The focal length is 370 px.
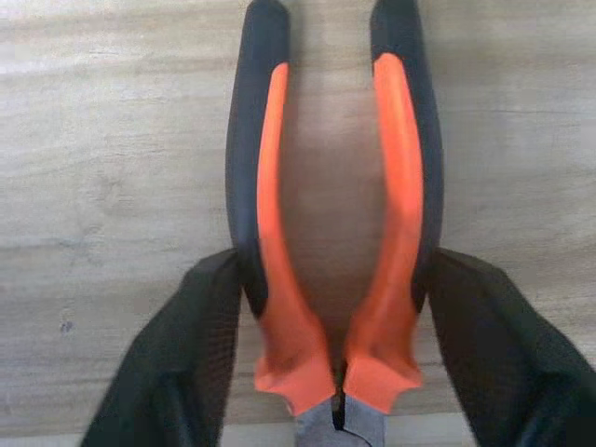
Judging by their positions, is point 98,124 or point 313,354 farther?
point 98,124

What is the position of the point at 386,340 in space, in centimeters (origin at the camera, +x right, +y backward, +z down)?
(2.2, -8.7, 2.8)

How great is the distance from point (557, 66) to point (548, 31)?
0.036ft

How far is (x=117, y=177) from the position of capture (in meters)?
0.108

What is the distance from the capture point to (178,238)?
4.27 inches

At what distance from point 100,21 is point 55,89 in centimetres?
2.4

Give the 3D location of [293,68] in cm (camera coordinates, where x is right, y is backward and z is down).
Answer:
(0.0, -10.6, -4.5)

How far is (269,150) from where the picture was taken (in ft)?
0.292

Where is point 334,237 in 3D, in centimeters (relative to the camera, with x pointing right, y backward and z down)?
(1.2, -10.4, 0.4)

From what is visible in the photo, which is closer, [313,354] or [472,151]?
[313,354]

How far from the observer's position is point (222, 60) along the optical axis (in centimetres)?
10.9

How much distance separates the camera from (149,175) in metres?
0.109

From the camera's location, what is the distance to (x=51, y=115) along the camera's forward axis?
0.353ft

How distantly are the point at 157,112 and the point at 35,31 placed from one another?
0.043 metres

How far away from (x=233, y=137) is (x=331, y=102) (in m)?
0.032

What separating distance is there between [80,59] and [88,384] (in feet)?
0.313

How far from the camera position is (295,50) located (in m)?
0.107

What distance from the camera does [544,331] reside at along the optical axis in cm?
6.5

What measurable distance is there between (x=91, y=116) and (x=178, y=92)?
27 mm

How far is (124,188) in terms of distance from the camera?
0.108 m
